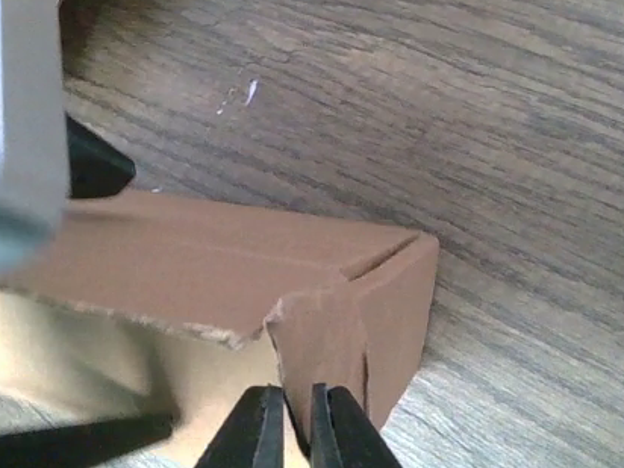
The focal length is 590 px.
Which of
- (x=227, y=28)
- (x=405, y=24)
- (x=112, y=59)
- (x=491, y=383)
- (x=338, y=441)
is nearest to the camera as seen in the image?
(x=338, y=441)

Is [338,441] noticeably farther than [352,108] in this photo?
No

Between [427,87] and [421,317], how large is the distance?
91 mm

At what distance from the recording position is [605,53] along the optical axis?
212mm

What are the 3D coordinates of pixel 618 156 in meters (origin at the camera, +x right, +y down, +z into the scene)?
(0.105, -0.027, 0.206)

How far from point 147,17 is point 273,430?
262 millimetres

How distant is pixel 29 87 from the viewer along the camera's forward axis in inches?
2.48

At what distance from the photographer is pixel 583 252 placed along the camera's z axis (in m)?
0.205

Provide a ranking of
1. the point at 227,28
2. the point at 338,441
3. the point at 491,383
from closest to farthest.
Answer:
the point at 338,441 < the point at 491,383 < the point at 227,28

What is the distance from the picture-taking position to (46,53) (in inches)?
2.67

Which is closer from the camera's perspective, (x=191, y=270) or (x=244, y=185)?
(x=191, y=270)

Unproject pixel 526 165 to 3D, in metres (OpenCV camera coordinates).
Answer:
(0.077, -0.025, 0.216)

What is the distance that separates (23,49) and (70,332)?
0.104m

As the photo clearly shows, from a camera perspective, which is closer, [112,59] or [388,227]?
[388,227]

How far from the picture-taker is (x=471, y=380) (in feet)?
0.695

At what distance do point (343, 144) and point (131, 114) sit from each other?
113 millimetres

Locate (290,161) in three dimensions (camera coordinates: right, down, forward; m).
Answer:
(-0.009, -0.031, 0.250)

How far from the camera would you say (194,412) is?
0.479ft

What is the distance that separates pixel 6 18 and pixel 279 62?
20.5cm

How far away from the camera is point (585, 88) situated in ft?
0.697

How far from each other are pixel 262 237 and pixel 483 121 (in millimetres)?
96

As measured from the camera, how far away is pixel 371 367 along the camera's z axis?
0.505 feet

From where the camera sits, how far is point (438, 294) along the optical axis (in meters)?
0.220
